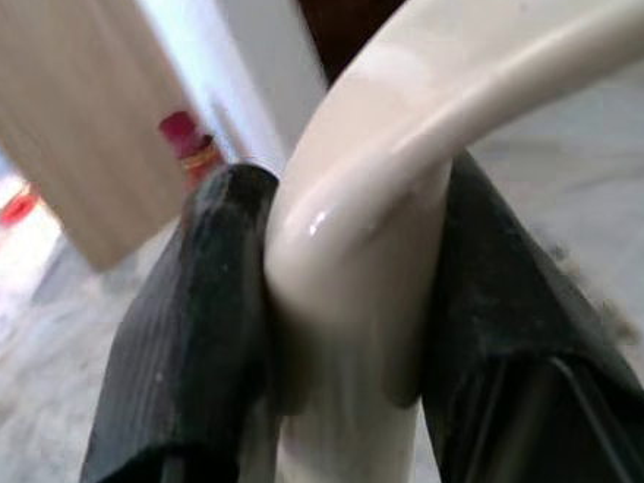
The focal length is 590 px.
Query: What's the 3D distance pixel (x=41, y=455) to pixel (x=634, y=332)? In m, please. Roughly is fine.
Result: Approximately 1.01 m.
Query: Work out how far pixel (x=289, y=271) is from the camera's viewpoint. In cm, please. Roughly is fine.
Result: 7 cm.
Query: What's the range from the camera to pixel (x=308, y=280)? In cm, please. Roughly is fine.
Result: About 7 cm.
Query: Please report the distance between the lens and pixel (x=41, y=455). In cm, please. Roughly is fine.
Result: It's 108 cm away.
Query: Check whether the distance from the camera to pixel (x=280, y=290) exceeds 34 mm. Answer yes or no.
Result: yes
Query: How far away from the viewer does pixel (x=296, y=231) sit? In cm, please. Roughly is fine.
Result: The camera is 6 cm from pixel (x=296, y=231).
